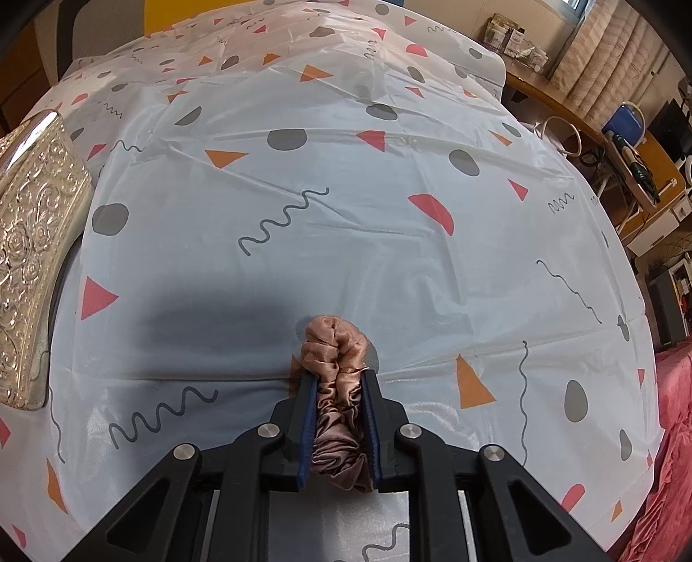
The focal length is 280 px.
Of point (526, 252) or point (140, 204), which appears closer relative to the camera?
point (140, 204)

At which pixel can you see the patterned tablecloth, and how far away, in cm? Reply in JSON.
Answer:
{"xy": [345, 192], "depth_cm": 17.7}

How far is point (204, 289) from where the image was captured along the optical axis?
13.3cm

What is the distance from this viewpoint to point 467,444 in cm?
11.5

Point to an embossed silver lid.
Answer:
[25,242]

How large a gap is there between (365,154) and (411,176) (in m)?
0.04

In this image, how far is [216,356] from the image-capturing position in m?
0.12

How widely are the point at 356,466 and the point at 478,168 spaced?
0.25 meters

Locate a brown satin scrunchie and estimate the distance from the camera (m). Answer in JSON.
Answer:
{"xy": [336, 345], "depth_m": 0.113}

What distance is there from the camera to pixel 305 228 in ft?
0.52

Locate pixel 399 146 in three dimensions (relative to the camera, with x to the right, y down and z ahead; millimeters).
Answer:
(45, -113, 210)

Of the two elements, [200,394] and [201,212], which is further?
[201,212]

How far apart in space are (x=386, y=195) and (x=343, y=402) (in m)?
0.14

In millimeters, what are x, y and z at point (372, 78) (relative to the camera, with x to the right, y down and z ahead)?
(30, -221, 241)

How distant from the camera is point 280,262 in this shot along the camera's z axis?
0.482ft

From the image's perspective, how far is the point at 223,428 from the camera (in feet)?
0.34

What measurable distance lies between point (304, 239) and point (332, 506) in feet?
0.46

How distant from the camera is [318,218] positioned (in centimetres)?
16.4

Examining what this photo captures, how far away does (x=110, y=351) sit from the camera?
4.18 inches

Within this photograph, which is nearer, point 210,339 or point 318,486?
point 318,486
